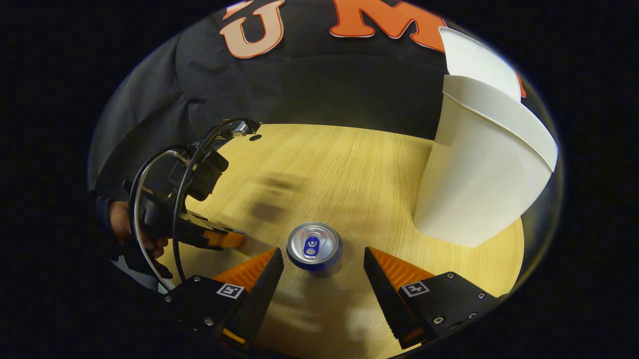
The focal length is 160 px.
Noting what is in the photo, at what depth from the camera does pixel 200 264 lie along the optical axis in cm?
22.2

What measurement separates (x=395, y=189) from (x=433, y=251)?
0.17m

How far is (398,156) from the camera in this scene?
1.331 feet

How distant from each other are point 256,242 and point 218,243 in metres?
0.09

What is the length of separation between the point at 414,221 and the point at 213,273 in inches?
16.09

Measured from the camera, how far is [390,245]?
0.24 metres

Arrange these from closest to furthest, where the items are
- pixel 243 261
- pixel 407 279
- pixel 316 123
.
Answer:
pixel 407 279 → pixel 243 261 → pixel 316 123

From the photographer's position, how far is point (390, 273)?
0.09 meters

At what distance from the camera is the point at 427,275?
0.08 m

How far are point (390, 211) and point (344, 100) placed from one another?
15.57 inches

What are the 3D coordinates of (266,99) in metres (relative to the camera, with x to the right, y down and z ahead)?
(-0.201, -0.356, 0.493)

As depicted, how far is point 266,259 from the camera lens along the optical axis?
0.12 meters

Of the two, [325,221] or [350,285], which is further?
[325,221]

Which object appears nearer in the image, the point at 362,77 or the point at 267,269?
the point at 267,269

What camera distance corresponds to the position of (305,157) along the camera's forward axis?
0.43 m

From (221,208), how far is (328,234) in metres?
0.30

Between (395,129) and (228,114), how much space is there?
0.65m

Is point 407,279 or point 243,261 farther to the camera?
point 243,261

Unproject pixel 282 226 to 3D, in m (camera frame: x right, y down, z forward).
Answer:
(-0.073, 0.092, 0.287)

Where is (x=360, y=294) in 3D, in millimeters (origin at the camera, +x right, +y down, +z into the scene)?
(61, 192, 183)

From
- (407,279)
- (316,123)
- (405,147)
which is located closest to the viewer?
(407,279)

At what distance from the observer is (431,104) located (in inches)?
13.00

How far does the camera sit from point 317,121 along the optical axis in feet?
1.83
